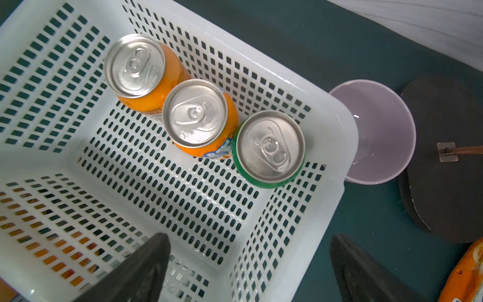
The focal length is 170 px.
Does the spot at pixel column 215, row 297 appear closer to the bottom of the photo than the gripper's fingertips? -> yes
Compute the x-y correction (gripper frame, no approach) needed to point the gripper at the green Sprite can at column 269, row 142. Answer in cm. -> 1.8 cm right and 3.0 cm up
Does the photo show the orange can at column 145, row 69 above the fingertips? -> yes
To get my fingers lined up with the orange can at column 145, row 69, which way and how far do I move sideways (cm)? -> 8.9 cm left
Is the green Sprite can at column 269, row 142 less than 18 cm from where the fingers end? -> yes
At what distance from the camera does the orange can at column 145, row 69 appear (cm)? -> ~14.7 cm
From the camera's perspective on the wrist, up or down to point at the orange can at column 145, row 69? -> up
